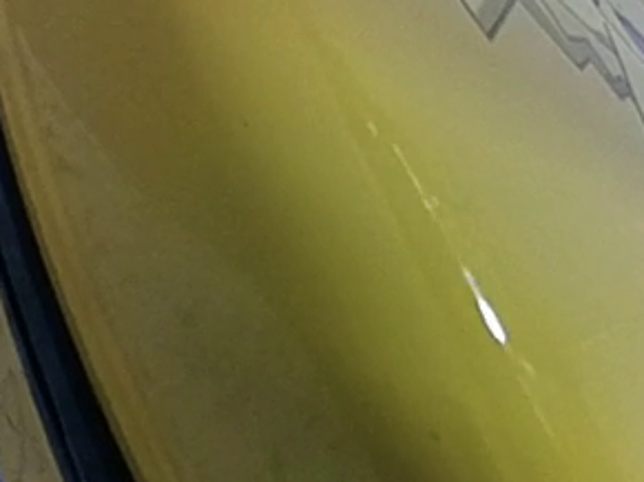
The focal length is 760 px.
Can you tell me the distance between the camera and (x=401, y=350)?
0.371ft

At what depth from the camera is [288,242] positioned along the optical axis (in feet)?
0.403

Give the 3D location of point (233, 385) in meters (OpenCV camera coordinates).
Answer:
(-0.016, 0.025, 0.131)

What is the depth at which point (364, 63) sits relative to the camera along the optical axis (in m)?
0.130

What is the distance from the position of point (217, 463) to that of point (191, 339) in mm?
23

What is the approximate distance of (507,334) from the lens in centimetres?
11.1

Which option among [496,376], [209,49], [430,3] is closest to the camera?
[496,376]

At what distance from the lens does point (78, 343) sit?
0.517ft

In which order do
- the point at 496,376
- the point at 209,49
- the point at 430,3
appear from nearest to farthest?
the point at 496,376 → the point at 209,49 → the point at 430,3

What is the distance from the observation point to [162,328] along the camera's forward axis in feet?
0.463

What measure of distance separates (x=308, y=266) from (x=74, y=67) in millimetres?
76

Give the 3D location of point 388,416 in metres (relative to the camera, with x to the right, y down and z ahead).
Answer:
(0.010, 0.027, 0.113)

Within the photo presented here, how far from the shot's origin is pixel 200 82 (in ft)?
0.442

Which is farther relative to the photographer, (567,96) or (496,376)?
(567,96)

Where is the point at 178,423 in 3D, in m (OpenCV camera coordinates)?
(-0.028, 0.034, 0.140)

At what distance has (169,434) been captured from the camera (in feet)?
0.465

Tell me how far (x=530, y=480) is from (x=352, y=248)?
45mm

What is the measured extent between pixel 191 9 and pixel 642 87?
0.505 feet

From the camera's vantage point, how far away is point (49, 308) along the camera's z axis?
16.1 centimetres

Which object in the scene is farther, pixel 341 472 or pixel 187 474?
pixel 187 474

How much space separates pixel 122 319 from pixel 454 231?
0.231 ft

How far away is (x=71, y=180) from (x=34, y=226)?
18 mm

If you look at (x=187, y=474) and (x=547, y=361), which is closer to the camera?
(x=547, y=361)
